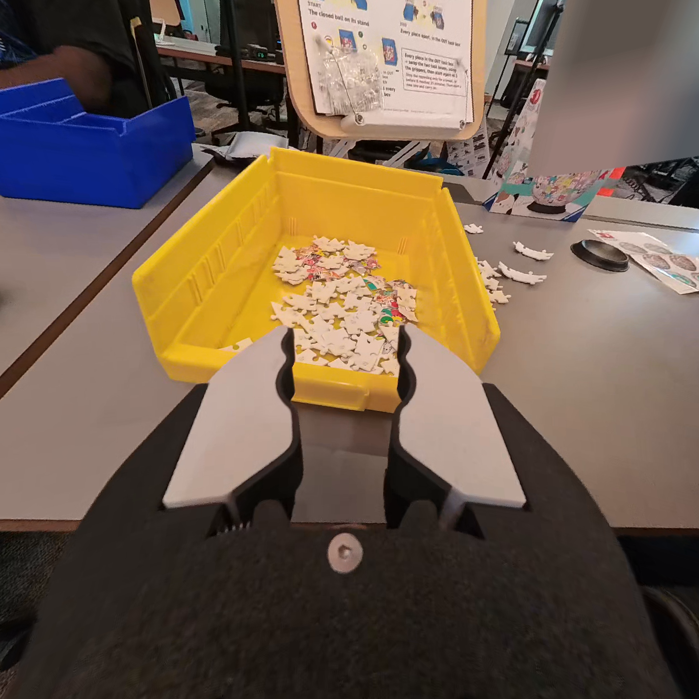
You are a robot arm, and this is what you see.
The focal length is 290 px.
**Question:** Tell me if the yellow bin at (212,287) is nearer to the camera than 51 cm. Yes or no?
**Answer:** Yes.

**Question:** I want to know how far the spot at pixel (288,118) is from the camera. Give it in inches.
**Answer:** 89.1 in.

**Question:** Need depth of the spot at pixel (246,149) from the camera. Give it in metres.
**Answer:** 0.561 m.

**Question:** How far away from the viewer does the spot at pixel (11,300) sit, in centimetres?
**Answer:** 28.9 cm.

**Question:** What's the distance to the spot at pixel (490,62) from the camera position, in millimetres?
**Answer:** 4320 mm.

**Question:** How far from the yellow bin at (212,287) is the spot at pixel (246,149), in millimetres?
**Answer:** 469 mm.

